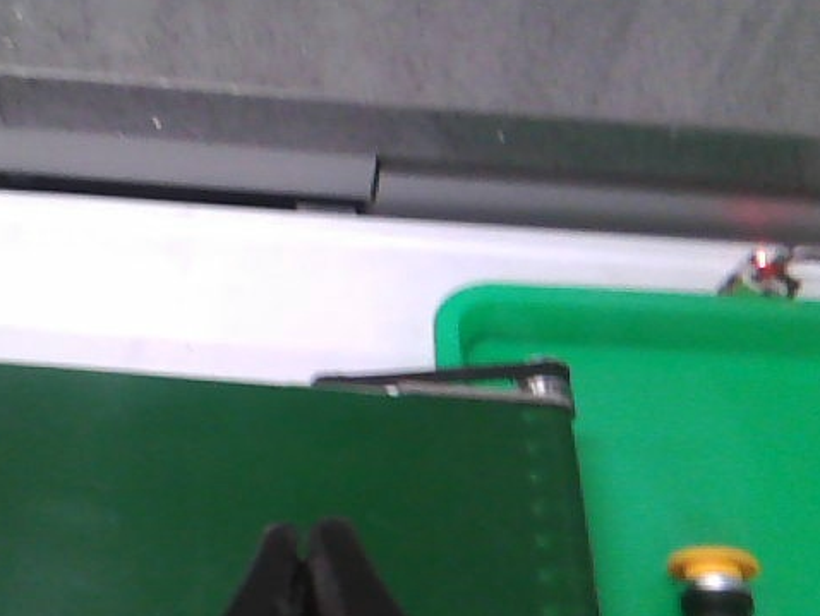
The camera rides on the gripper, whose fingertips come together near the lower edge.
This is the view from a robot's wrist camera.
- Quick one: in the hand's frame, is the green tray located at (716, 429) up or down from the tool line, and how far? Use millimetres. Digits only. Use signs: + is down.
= 123
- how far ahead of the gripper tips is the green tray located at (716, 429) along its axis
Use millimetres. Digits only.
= 314
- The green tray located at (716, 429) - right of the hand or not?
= Yes.
